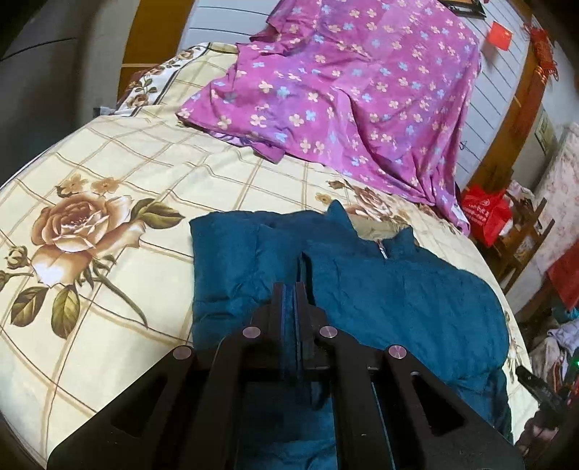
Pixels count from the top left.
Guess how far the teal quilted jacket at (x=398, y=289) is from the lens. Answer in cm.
Its depth is about 18.8 centimetres.
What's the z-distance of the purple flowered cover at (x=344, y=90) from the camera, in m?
Roughly 0.697 metres.
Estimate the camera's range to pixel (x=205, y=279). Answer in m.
I'd say 0.180 metres.
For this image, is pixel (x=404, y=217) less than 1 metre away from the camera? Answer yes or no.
yes
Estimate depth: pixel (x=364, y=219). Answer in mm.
Looks like 419 millimetres.
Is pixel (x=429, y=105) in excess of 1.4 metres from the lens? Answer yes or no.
no
